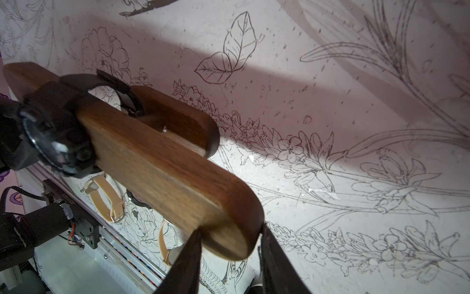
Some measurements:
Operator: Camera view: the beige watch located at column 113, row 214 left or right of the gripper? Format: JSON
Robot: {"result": "left"}
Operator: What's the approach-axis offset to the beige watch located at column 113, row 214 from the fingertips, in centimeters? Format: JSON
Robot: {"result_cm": 13.2}
